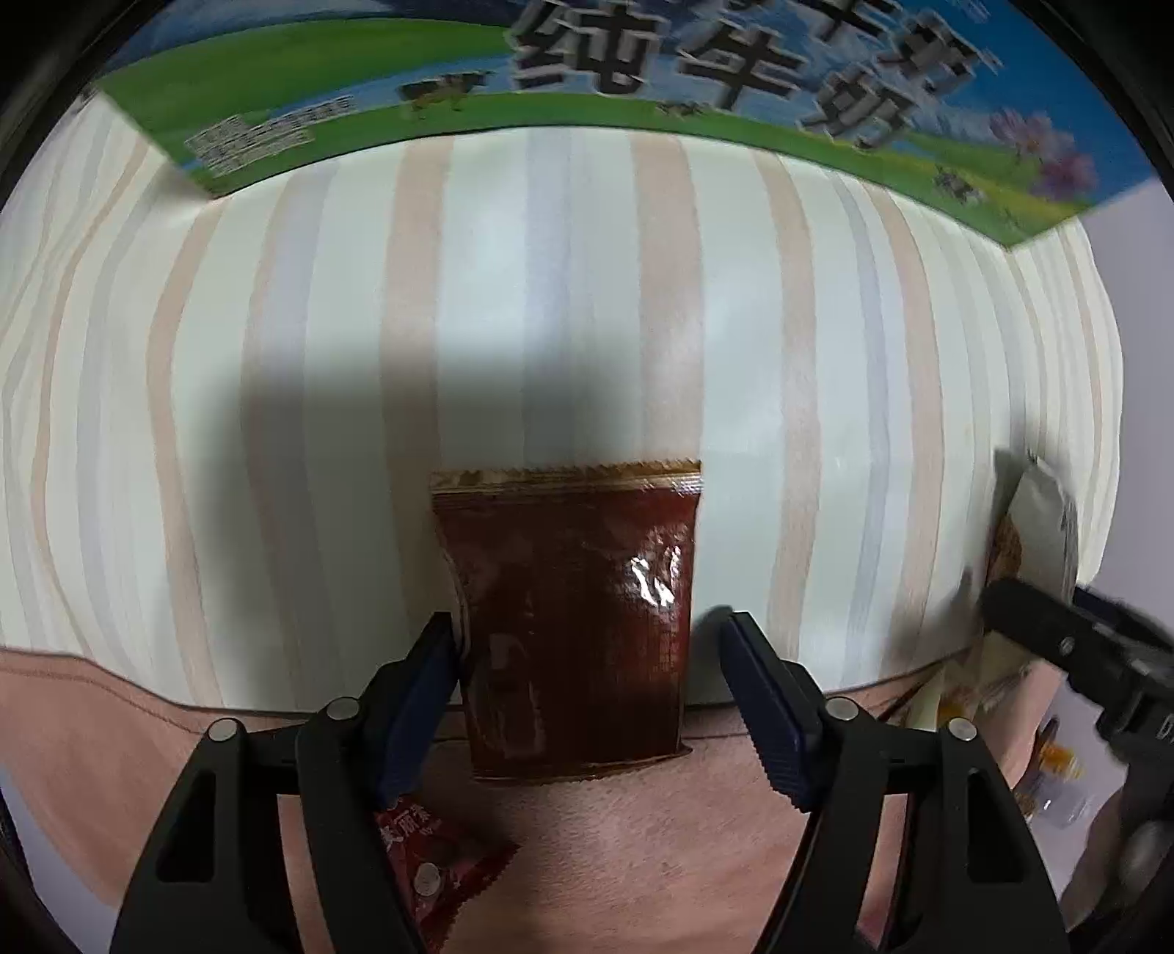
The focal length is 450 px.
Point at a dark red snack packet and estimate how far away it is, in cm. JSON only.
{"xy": [577, 624], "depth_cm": 9.6}
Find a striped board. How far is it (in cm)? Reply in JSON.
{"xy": [513, 330], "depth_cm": 9.6}
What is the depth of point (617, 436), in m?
0.101
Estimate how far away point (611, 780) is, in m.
0.110
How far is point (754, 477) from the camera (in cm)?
10.5
